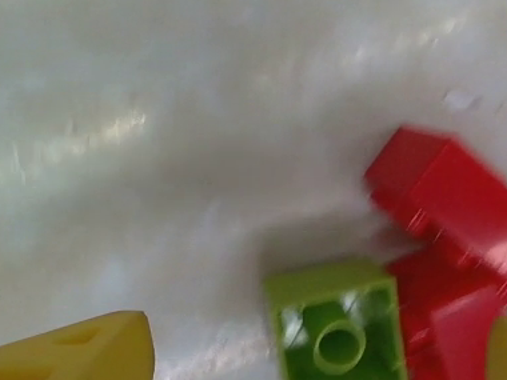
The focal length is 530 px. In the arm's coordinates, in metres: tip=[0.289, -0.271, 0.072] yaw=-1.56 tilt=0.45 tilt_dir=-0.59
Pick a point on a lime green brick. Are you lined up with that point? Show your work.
Lime green brick: pixel (335, 336)
Where the gripper would land: (267, 255)
Offset right in the picture: about 0.016 m
Offset up in the picture: about -0.018 m
Picture right, in the arm's axes = (cos(yaw), sin(yaw)) = (cos(-1.56), sin(-1.56)) = (0.011, -1.000)
Picture up, in the arm's axes = (-sin(yaw), cos(yaw)) = (1.000, 0.011)
Move = offset right * picture right + offset up * picture up = 0.016 * (0.011, -1.000) + (-0.018) * (1.000, 0.011) = (-0.018, -0.016) m
Goal = tip + move = (0.289, -0.271) + (-0.018, -0.016) = (0.271, -0.287) m
Length of the move = sqrt((-0.018)^2 + (-0.016)^2) = 0.024 m
Lined up (within 0.02 m)? 0.024 >= 0.02, so no
